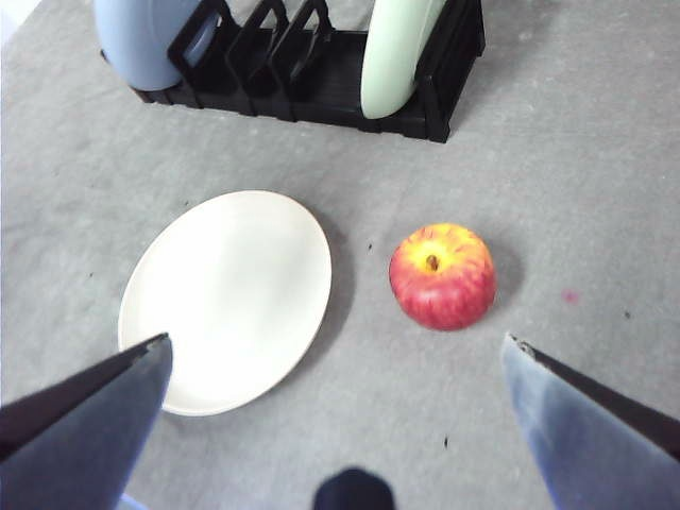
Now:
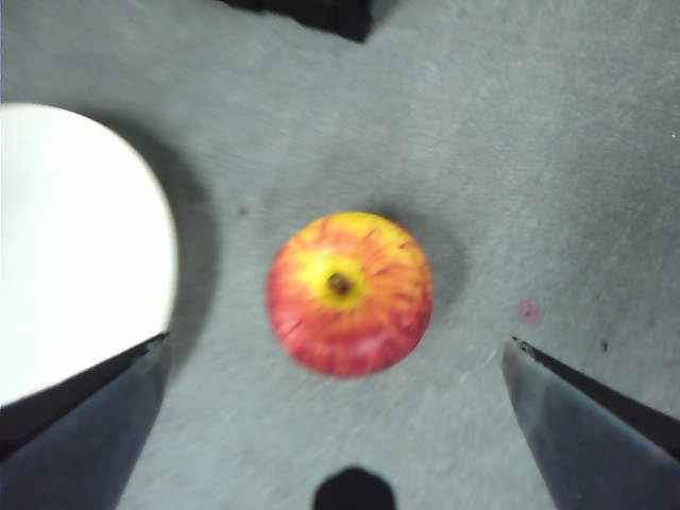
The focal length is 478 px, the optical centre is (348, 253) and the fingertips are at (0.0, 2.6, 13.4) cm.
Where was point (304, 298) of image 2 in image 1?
[412, 269]
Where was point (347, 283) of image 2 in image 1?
[438, 259]
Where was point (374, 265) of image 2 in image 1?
[454, 246]
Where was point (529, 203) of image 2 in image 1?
[564, 227]
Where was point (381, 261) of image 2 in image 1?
[458, 244]
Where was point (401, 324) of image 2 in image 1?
[471, 278]
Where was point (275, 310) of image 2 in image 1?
[395, 277]
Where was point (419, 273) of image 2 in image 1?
[482, 251]
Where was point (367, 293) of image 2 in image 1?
[450, 262]
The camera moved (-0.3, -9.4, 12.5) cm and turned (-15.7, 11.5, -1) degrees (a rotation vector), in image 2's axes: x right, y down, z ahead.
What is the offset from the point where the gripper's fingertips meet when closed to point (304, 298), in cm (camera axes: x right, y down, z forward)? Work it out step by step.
Match in image 1: (412, 269)
Lens distortion: small
With the camera's turn undone = (412, 269) rotated by (15.7, -11.5, 1) degrees = (316, 136)
Shift in y = 136 − 298 = -162 px
Pixels from centre = 136 − 253 = -117 px
Depth = (focal length × move down − pixels from centre × move ahead) / shift = (478 × (-9.4) − (-117) × 12.5) / (-162) = (-4493.2 − (-1462.5)) / (-162) = -3030.7 / (-162) = 18.7 cm
Right of the camera = (x − centre x) × depth / focal length = (304 − 348) × 18.7 / 478 = -1.7 cm
Down from the camera = (y − centre y) × depth / focal length = (298 − 253) × 18.7 / 478 = 1.8 cm
Offset = (right, down, depth) − fingertips = (-1.7, 1.8, 18.7) − (0.0, 2.6, 13.4) = (-1.7, -0.8, 5.3) cm
Would closing now pinch that exact spot? no
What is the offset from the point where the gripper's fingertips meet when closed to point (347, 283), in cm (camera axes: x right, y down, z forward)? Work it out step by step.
Match in image 1: (438, 259)
Lens distortion: small
With the camera's turn undone = (438, 259) rotated by (15.7, -11.5, 1) degrees = (343, 127)
Shift in y = 127 − 283 = -156 px
Pixels from centre = 127 − 253 = -126 px
Depth = (focal length × move down − pixels from centre × move ahead) / shift = (478 × (-9.4) − (-126) × 12.5) / (-156) = (-4493.2 − (-1575)) / (-156) = -2918.2 / (-156) = 18.7 cm
Right of the camera = (x − centre x) × depth / focal length = (347 − 348) × 18.7 / 478 = 0.0 cm
Down from the camera = (y − centre y) × depth / focal length = (283 − 253) × 18.7 / 478 = 1.2 cm
Offset = (right, down, depth) − fingertips = (0.0, 1.2, 18.7) − (0.0, 2.6, 13.4) = (0.0, -1.4, 5.3) cm
Would closing now pinch that exact spot? no
